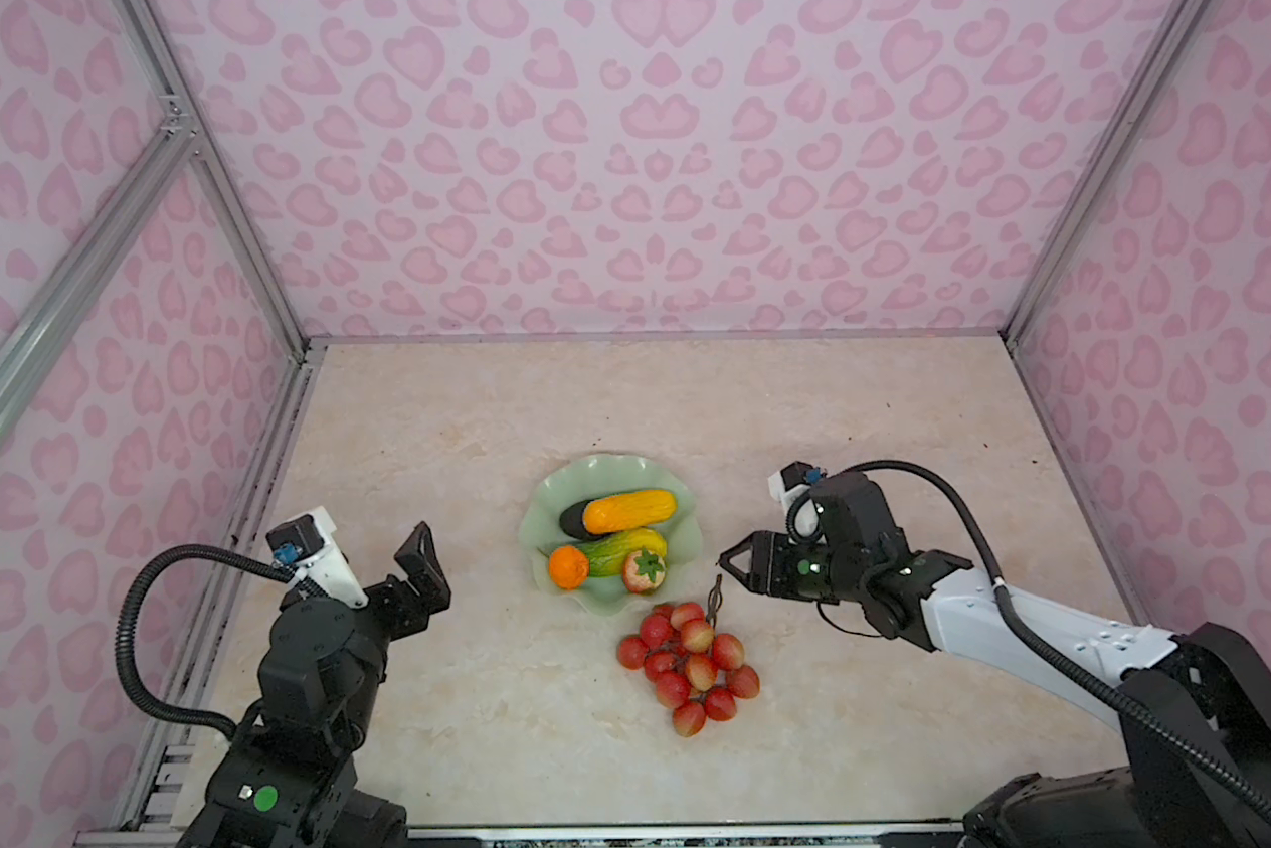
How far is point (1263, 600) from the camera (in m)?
0.821
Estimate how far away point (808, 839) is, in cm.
78.0
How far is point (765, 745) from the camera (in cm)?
83.5
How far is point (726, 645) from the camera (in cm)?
81.5
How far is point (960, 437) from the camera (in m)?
1.110
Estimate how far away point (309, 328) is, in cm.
125.9
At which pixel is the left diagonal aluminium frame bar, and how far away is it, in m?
(173, 142), 0.904 m
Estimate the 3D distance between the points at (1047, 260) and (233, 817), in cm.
121.7
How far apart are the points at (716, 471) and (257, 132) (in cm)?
76.7
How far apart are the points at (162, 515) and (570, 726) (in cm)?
56.7
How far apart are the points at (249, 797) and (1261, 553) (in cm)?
100.7
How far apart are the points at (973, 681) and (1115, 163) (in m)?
0.699
